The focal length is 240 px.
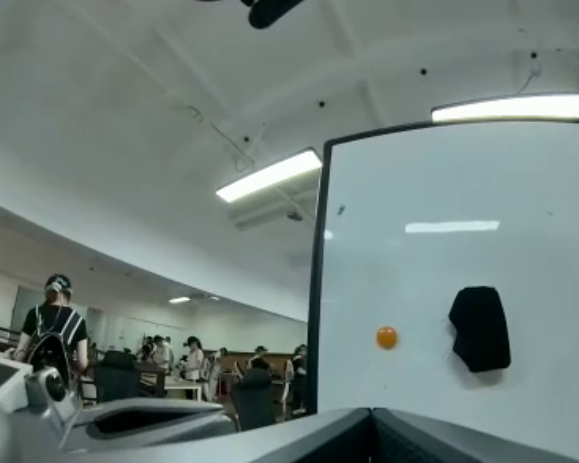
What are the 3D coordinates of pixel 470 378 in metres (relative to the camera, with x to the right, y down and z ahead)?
(0.223, 0.183, 0.203)

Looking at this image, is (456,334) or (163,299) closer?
(456,334)

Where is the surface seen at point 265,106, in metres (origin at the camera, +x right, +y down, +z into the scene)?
(-0.320, -1.418, 2.797)

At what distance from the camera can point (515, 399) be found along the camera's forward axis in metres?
0.16

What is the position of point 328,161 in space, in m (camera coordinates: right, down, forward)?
(0.083, -0.159, 0.548)

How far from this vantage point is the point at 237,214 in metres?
4.58

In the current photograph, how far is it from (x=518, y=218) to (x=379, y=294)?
26.4 cm

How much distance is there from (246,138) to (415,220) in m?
3.23

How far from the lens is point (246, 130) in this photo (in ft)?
10.35

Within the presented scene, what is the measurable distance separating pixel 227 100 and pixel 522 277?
320.2 cm

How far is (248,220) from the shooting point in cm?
453.7

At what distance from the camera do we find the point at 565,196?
237 millimetres

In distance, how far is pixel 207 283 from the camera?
4.11 meters

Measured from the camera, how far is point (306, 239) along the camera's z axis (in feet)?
16.12

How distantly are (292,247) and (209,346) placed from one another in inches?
111.22

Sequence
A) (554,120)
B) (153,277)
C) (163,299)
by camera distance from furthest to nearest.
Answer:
(163,299) > (153,277) > (554,120)

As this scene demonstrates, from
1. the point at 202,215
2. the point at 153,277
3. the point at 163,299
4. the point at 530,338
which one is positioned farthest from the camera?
the point at 163,299

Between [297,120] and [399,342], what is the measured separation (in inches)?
117.46

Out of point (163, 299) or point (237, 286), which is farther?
point (163, 299)

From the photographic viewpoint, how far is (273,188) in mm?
3886

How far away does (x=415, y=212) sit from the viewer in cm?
37.2

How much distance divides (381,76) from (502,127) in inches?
88.88

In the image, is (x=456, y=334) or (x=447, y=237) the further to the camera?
(x=447, y=237)
